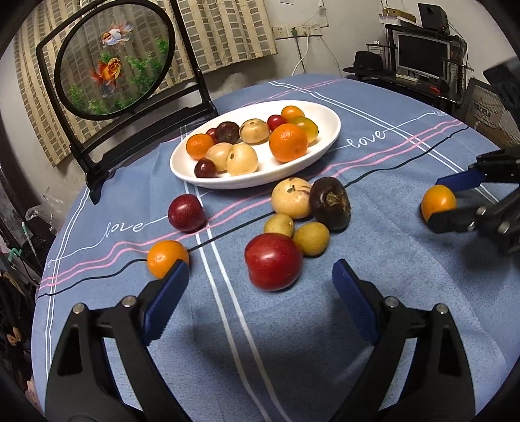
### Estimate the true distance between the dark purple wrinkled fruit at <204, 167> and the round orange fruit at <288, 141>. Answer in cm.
Approximately 9.9 centimetres.

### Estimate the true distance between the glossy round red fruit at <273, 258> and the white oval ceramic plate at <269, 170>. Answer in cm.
Approximately 9.1 centimetres.

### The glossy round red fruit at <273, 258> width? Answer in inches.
That'd be about 1.5 inches.

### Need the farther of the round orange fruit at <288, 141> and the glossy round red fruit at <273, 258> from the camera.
That's the round orange fruit.

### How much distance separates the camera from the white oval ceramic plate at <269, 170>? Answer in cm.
It's about 18.5 centimetres away.

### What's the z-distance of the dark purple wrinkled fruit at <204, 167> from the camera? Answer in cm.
That's 22.3 centimetres.

